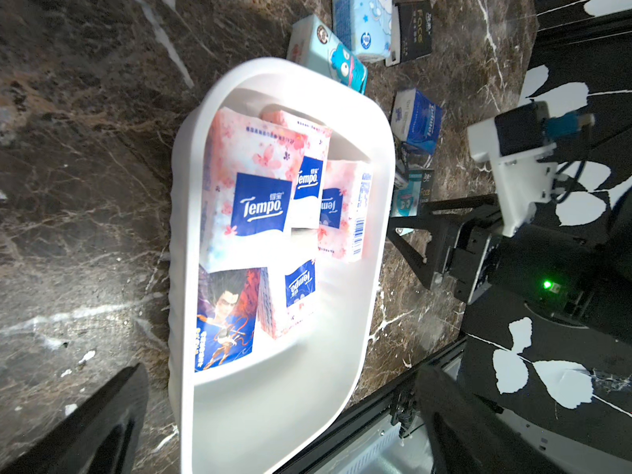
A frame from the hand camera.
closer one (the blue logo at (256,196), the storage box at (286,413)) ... the blue logo
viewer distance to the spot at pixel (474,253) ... 229 mm
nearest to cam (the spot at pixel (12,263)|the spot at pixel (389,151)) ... the spot at pixel (12,263)
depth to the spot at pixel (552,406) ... 706 mm
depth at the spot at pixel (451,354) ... 715 mm
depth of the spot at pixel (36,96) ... 107 mm
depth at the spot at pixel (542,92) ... 711 mm
